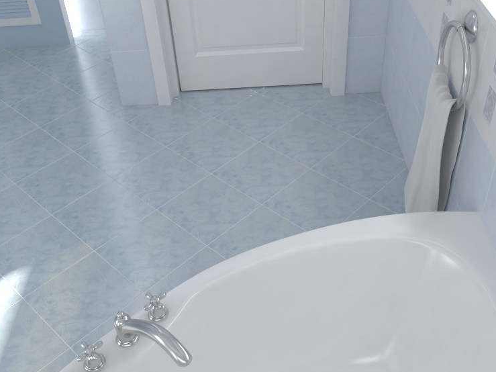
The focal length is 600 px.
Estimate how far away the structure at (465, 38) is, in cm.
192.6
